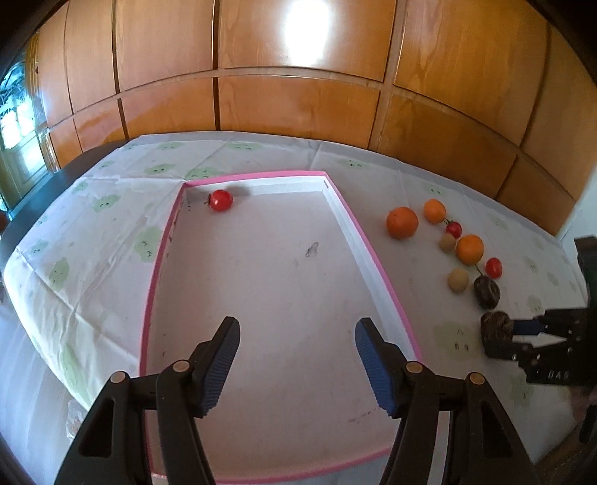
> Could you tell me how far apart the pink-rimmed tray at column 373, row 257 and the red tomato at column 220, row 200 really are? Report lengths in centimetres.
17.6cm
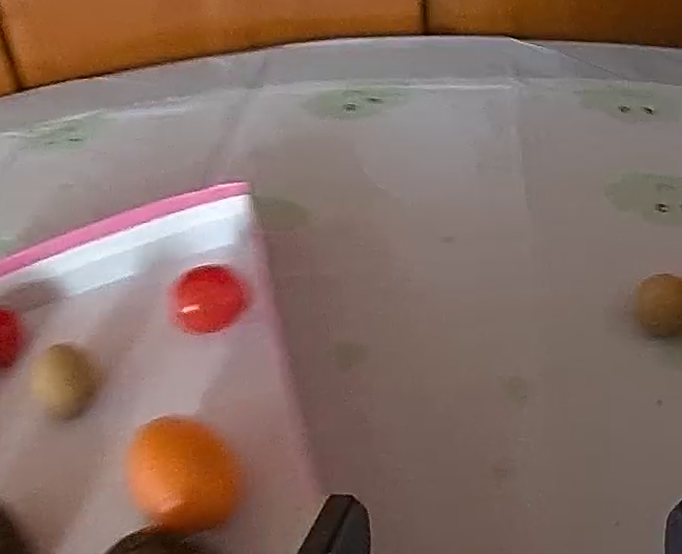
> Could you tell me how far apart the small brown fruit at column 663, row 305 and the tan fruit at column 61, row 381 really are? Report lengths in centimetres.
23.2cm
